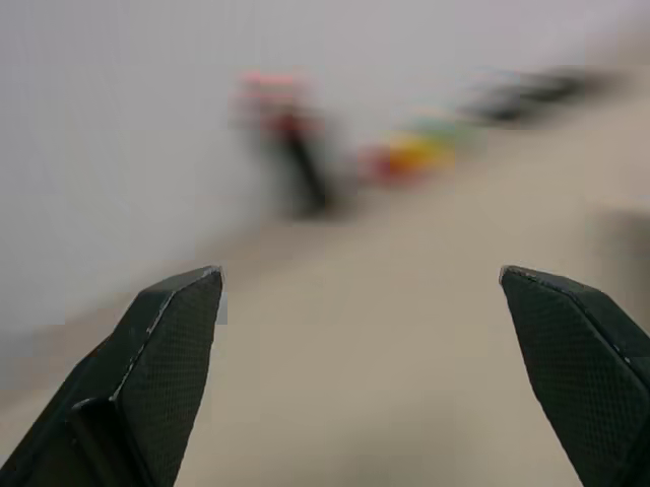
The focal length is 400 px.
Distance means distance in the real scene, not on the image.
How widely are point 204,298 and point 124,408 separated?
35mm

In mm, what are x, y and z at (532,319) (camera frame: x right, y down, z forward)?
(46, 16, 89)

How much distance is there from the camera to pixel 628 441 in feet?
0.194

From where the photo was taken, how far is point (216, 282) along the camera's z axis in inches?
3.92

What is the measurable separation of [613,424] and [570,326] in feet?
0.057

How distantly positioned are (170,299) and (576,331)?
73 mm

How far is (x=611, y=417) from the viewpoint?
0.063 m

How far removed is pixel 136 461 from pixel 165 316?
0.022 m

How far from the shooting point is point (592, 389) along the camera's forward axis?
6.7 centimetres

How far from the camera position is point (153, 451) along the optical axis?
0.208ft

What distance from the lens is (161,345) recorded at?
0.219 ft

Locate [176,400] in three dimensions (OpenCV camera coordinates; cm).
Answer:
(-2.7, 2.8, 7.1)

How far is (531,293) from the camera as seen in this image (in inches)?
3.49

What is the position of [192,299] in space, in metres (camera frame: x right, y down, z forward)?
(-0.027, 0.011, 0.082)

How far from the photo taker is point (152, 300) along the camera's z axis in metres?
0.072

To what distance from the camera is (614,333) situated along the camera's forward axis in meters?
0.065

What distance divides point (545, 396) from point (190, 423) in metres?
0.073
